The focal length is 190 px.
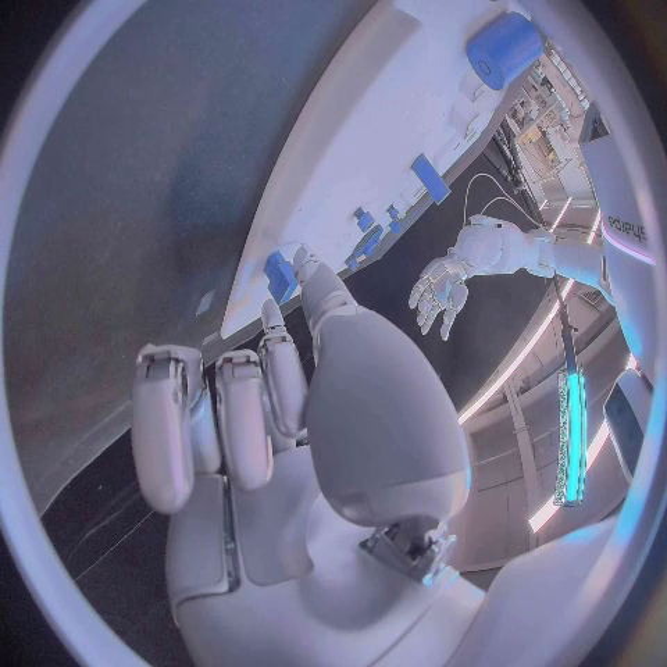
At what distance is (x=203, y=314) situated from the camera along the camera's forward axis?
11.9 cm

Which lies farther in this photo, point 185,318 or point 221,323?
point 221,323

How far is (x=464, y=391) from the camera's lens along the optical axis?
110.2 cm

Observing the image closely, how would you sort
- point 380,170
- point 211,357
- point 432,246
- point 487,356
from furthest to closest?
point 487,356
point 432,246
point 211,357
point 380,170

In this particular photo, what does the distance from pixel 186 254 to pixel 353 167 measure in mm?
89

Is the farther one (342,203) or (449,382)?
(449,382)

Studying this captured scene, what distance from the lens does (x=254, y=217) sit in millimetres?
86

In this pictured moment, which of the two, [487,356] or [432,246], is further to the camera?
[487,356]

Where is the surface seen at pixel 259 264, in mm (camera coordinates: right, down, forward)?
(-45, -36, 116)

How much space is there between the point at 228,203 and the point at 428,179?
152mm

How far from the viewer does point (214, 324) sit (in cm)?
14.6

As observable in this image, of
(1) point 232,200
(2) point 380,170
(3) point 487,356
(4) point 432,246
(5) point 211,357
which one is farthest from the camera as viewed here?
(3) point 487,356

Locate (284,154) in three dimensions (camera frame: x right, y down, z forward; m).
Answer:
(-0.018, -0.061, 0.065)

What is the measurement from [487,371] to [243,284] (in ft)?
4.968

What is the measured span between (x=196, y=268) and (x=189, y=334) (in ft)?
0.199

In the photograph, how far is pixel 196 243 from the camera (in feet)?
0.231

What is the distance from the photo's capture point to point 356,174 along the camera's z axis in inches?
3.52

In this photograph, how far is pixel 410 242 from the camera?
32.18 inches

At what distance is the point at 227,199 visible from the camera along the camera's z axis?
6.6cm

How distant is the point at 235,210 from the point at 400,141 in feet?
0.323

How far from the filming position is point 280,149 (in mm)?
64

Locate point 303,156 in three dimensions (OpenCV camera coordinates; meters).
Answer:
(-0.010, -0.058, 0.064)

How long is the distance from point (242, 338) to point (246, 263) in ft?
0.487
